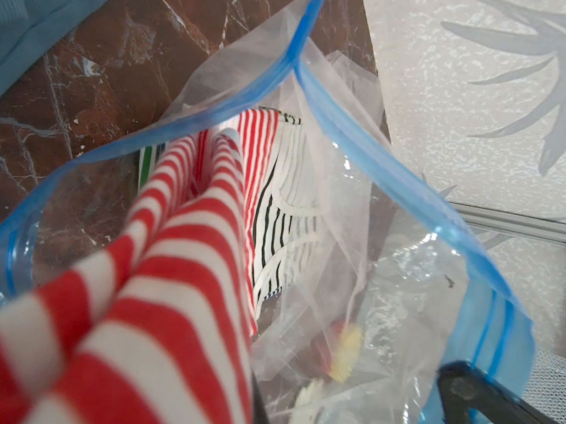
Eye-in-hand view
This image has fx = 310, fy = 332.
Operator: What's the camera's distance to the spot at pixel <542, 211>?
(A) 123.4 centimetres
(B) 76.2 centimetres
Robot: B
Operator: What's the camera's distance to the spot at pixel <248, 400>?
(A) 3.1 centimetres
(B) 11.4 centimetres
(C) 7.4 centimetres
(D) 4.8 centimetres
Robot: C
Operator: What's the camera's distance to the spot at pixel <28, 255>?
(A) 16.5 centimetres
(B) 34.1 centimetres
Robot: A
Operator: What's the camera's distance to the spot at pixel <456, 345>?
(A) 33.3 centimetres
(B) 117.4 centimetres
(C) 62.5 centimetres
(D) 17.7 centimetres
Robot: D
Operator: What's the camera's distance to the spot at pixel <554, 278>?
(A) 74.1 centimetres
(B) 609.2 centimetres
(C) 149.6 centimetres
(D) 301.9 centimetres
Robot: A
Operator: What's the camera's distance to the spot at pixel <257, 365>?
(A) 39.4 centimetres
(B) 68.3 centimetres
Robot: A
